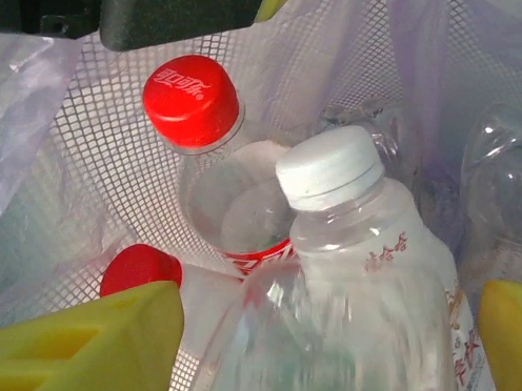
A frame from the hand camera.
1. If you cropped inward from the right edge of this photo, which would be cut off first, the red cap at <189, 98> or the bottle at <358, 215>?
the bottle
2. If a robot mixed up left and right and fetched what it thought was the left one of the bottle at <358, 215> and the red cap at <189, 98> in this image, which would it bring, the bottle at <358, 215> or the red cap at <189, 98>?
the bottle
